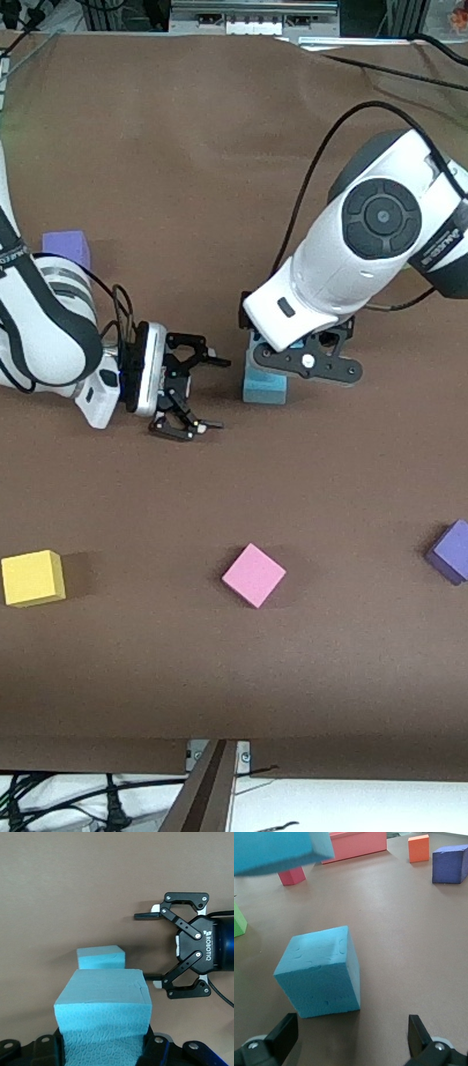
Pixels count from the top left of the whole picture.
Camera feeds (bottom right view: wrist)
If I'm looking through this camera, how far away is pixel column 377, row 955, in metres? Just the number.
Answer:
0.243
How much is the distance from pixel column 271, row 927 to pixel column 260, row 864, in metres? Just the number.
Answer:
0.319
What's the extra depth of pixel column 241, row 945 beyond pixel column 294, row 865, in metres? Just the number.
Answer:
0.228
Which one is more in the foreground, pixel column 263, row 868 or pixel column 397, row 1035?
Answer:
pixel column 263, row 868
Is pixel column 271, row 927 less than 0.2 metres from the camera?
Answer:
Nope.
